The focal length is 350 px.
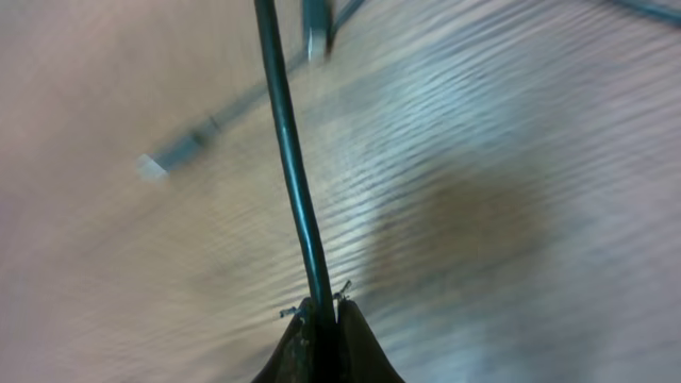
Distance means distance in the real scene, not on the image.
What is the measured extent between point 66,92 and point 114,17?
61mm

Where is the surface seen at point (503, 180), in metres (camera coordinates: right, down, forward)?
(0.071, -0.004, 0.146)

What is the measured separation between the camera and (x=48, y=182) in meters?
0.235

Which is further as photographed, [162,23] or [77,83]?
[77,83]

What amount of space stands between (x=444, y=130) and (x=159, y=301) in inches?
7.52

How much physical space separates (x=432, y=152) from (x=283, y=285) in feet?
0.332

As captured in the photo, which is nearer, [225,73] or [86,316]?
[225,73]

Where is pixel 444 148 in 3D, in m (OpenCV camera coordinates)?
(0.047, -0.018, 0.153)

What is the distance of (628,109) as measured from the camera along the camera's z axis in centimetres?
13.1

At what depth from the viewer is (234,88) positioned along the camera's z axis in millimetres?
185

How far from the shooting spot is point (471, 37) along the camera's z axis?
0.147 metres

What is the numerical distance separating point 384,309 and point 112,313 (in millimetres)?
180

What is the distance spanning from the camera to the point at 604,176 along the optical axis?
0.134 m

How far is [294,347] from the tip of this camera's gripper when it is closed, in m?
0.031

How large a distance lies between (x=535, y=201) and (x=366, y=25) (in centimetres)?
10.8

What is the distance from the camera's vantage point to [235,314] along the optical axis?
0.629 ft

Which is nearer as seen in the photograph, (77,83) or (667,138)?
(667,138)

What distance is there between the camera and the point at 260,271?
185 millimetres

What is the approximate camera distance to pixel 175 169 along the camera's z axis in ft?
0.657

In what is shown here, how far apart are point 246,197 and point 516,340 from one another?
0.145 metres

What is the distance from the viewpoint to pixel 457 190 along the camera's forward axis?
0.499 ft

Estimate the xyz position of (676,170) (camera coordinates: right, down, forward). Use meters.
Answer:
(0.126, -0.007, 0.127)

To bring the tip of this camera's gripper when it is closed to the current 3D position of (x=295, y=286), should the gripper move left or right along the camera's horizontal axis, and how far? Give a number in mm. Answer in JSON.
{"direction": "left", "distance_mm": 22}

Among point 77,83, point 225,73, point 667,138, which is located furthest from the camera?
point 77,83

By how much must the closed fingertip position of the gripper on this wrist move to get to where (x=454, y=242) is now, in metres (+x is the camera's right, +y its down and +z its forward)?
(0.052, -0.012, 0.058)

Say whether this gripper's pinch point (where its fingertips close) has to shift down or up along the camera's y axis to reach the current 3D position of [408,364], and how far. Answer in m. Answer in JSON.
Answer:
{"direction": "down", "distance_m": 0.048}

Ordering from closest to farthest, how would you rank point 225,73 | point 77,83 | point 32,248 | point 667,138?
point 667,138
point 225,73
point 77,83
point 32,248
